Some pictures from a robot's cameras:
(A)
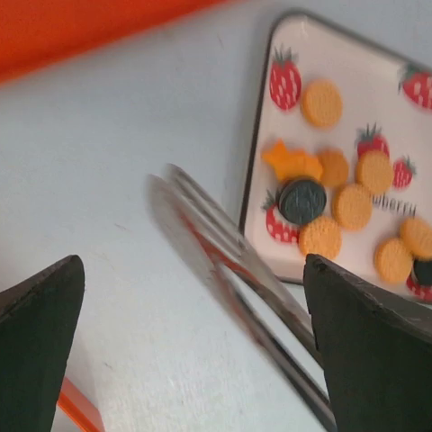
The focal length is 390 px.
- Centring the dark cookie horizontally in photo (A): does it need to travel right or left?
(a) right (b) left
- (b)
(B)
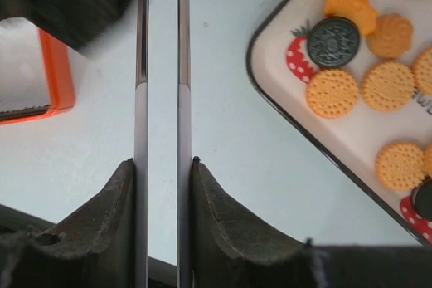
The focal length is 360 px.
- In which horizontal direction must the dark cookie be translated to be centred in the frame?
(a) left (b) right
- (a)
